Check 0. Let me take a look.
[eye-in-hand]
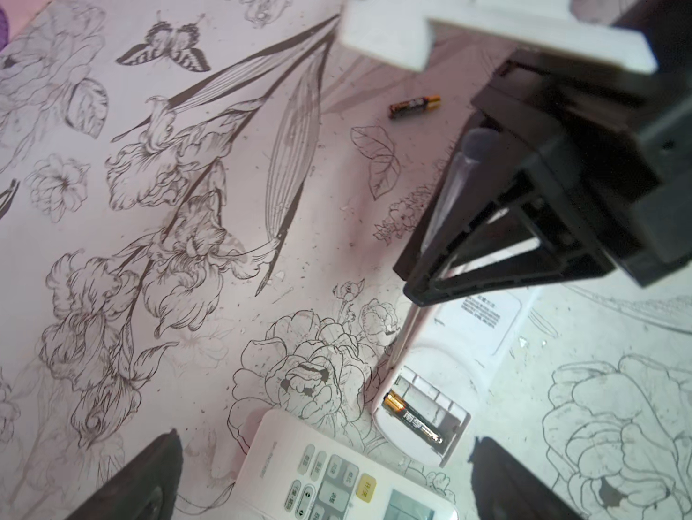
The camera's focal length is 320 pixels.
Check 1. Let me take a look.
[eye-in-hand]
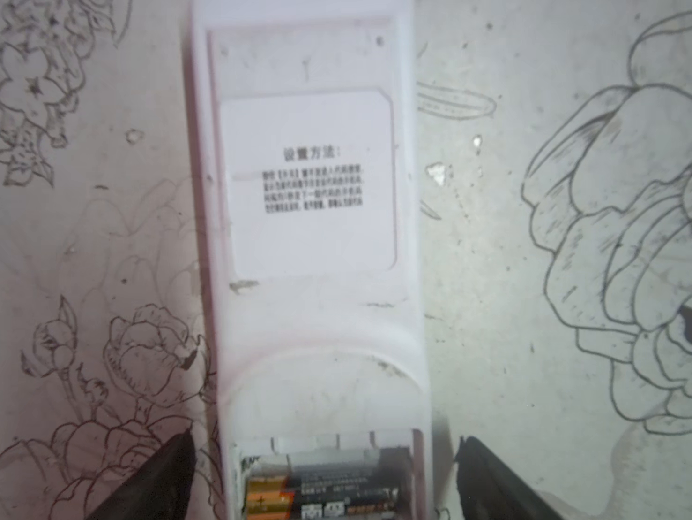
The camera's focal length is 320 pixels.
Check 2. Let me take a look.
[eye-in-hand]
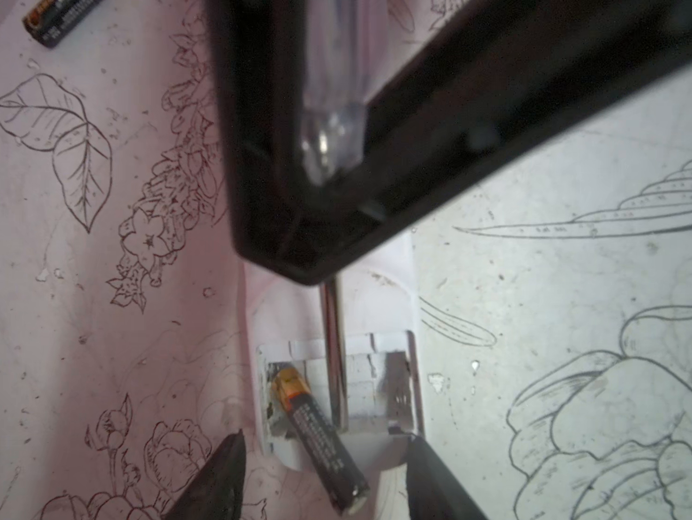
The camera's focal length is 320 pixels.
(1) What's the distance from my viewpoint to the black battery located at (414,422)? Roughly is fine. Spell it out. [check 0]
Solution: twenty centimetres
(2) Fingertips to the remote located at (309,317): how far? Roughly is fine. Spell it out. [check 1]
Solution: four centimetres
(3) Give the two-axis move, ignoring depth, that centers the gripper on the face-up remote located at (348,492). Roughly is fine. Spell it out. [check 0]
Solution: right two centimetres, down eleven centimetres
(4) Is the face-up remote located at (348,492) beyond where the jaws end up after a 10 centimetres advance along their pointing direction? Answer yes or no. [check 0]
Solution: no
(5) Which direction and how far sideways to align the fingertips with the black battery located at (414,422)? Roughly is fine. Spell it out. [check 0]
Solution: right six centimetres
